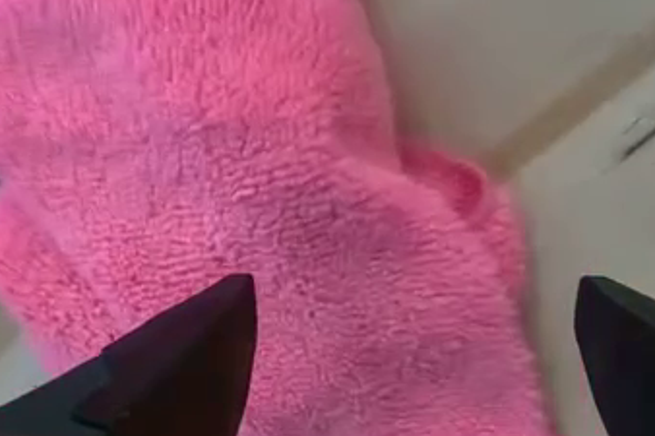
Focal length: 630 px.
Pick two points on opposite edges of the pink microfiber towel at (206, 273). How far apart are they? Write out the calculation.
True span ~ 12.6 cm
Opposite edges: (29, 332), (487, 181)
Span in pixels = sqrt((487 - 29)**2 + (332 - 181)**2) = 482 px
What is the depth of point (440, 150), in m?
0.15
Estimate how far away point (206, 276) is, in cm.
14.0
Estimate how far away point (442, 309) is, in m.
0.14
